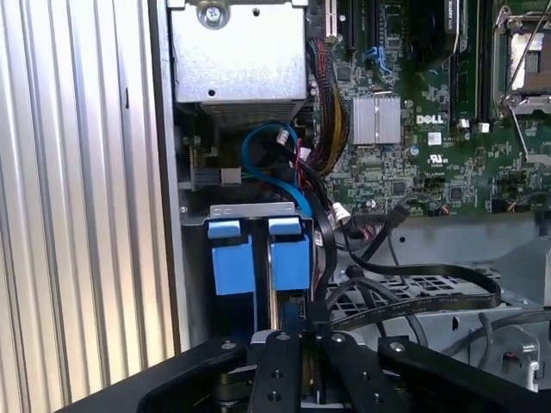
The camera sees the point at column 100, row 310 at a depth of 33.2 centimetres.
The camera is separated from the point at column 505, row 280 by 29.6 centimetres.
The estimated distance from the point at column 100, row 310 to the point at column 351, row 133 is 29.4 centimetres.
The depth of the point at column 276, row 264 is 18.1 centimetres.
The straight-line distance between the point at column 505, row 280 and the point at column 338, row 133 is 20.3 centimetres.
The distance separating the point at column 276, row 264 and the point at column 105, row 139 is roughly 23.1 centimetres.
